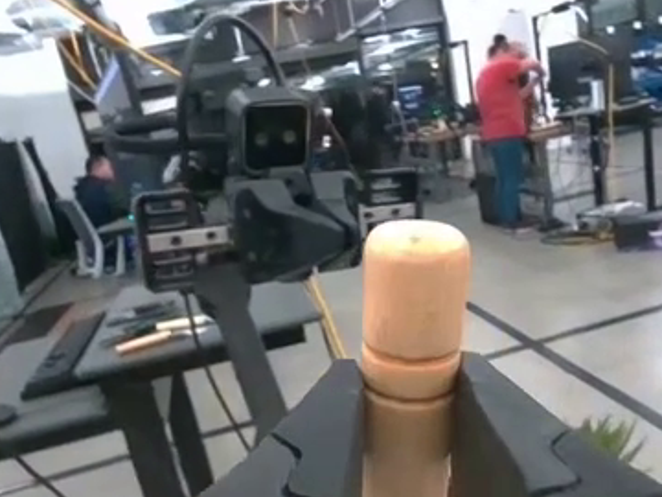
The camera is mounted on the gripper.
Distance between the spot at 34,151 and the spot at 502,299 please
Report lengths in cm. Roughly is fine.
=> Roughly 456 centimetres
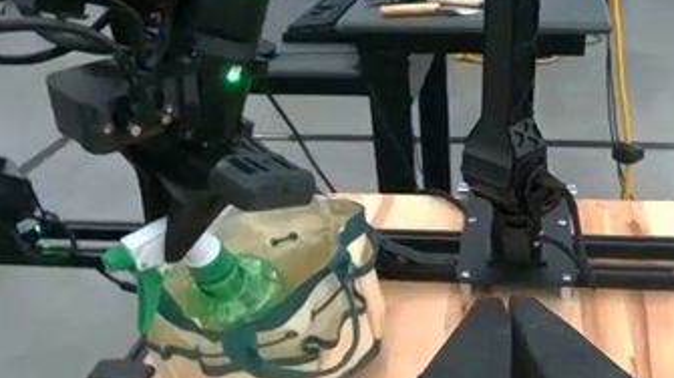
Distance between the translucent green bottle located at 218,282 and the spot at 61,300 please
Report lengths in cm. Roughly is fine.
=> Roughly 194 centimetres
